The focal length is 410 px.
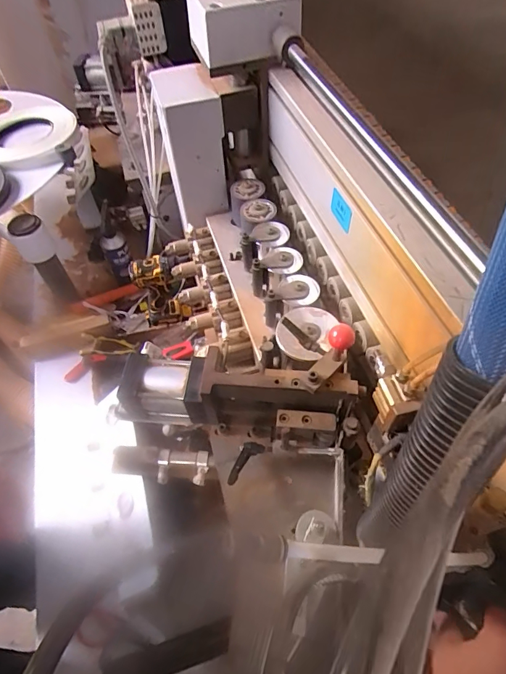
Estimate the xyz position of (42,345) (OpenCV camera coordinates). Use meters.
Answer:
(-0.544, 0.023, 1.060)

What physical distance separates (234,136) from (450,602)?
0.824m

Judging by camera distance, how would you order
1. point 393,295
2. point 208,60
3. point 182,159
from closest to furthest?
point 393,295
point 208,60
point 182,159

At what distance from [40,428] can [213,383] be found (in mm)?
696

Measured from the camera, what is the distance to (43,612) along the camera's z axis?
29.01 inches

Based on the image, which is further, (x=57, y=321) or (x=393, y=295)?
(x=57, y=321)

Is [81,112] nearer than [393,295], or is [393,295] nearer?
[393,295]

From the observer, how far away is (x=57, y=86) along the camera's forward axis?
1.524 m

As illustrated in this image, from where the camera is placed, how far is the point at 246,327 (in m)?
0.733

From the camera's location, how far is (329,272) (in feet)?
2.260

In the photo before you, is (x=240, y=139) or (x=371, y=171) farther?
(x=240, y=139)

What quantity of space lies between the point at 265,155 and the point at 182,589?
2.791 ft

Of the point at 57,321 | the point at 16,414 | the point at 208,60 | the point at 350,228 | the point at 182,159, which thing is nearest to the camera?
the point at 350,228

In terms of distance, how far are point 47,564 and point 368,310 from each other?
76.9cm

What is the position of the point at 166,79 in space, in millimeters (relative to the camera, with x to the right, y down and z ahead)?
(-155, -461, 754)

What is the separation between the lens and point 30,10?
1.348 meters

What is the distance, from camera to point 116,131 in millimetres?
1308

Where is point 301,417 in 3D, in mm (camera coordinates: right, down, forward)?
(65, 109, 547)

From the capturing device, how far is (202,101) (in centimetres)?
71.3

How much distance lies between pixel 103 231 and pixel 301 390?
2.570 feet

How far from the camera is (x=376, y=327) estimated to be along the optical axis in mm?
556

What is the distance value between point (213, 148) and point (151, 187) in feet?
0.808

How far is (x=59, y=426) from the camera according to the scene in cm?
102.4
